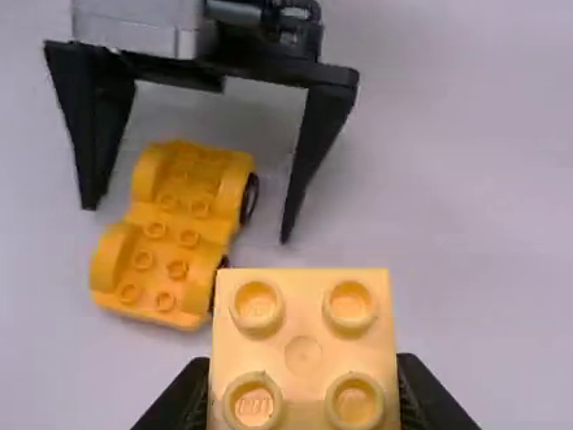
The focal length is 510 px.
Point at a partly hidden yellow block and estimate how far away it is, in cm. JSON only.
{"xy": [156, 260], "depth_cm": 23.4}
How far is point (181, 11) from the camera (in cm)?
16.3
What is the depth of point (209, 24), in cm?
18.2
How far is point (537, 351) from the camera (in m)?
0.244
